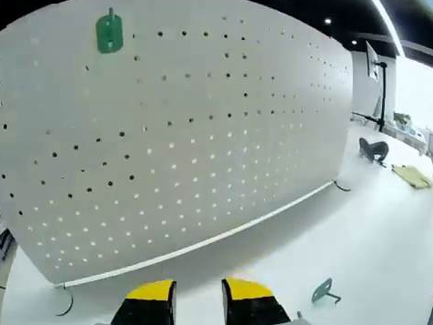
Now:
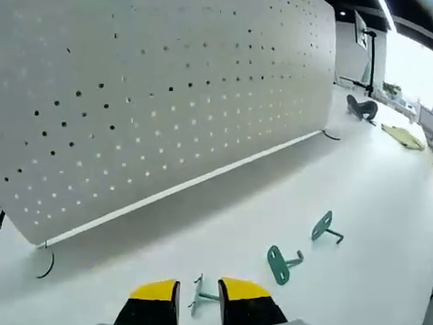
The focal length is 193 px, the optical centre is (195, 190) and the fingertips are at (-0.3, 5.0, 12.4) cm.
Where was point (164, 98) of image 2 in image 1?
[183, 152]
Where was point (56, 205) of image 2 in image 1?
[71, 243]
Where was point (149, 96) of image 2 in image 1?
[168, 148]
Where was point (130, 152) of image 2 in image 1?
[148, 201]
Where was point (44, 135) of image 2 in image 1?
[62, 178]
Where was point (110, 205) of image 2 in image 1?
[126, 251]
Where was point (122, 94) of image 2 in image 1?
[142, 145]
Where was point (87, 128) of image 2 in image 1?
[106, 176]
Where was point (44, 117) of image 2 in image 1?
[62, 160]
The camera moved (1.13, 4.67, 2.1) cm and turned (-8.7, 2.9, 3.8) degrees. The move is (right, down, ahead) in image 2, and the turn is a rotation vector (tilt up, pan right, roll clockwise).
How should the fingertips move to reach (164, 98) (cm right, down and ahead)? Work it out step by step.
In image 1: (183, 152)
Lens distortion: too large to triangulate
Estimated depth ≈ 20.7 cm
Right of the camera ≈ -3.7 cm
Down from the camera ≈ -10.8 cm
From the fingertips = (right, down, depth) − fingertips = (-3.7, -10.8, 20.7) − (-0.3, 5.0, 12.4) = (-3.4, -15.8, 8.3) cm
Between the fingers? no
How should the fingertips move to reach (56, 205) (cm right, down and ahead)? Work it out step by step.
In image 1: (71, 243)
Lens distortion: too large to triangulate
Estimated depth ≈ 20.7 cm
Right of the camera ≈ -18.5 cm
Down from the camera ≈ 2.0 cm
From the fingertips = (right, down, depth) − fingertips = (-18.5, 2.0, 20.7) − (-0.3, 5.0, 12.4) = (-18.2, -3.0, 8.3) cm
Between the fingers? no
